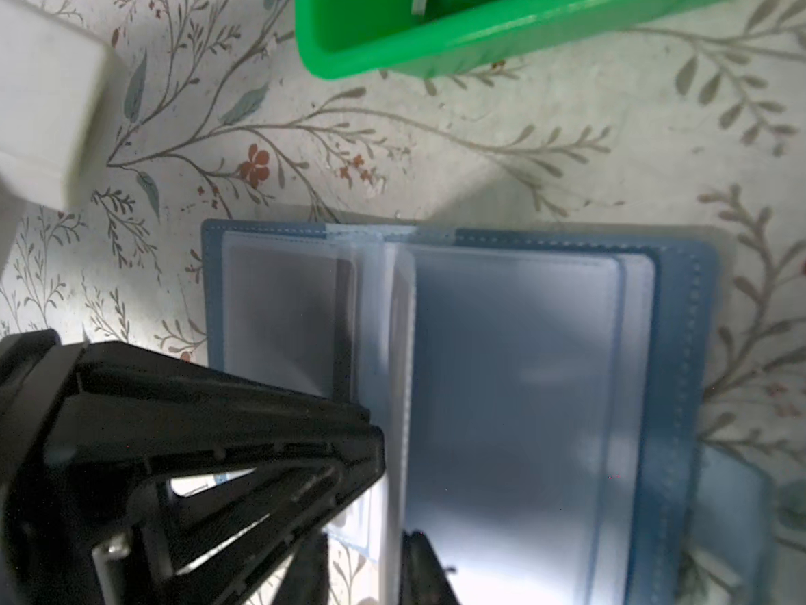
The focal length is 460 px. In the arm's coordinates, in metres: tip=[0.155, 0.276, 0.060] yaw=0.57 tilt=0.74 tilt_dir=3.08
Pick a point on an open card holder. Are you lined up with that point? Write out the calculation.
Open card holder: pixel (684, 391)
Going straight down, the gripper lands at: (451, 477)
Error right in the picture: about 0.053 m
Error up in the picture: about 0.030 m
Picture right, in the arm's axes = (cos(yaw), sin(yaw)) = (cos(0.57), sin(0.57)) = (0.842, 0.540)
Picture up, in the arm's axes = (-sin(yaw), cos(yaw)) = (-0.540, 0.842)
Move = error right * picture right + error up * picture up = 0.053 * (0.842, 0.540) + 0.030 * (-0.540, 0.842) = (0.028, 0.054) m
Goal = tip + move = (0.155, 0.276) + (0.028, 0.054) = (0.183, 0.330) m
Length of the move = sqrt(0.028^2 + 0.054^2) = 0.061 m
Lined up (within 0.02 m)? 0.061 >= 0.02, so no
